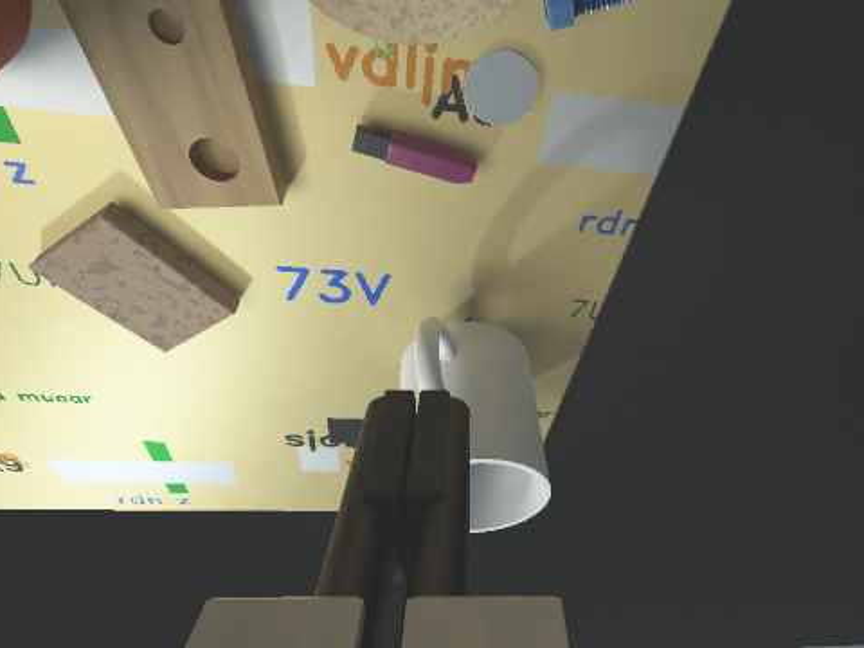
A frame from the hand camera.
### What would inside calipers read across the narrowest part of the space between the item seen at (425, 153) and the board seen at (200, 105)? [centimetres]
About 2.9cm.

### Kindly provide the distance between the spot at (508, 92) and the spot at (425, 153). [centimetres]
About 3.6cm.

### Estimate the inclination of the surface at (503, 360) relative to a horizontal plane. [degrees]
About 90 degrees.

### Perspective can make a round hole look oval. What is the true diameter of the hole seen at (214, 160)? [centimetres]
About 1.7cm.

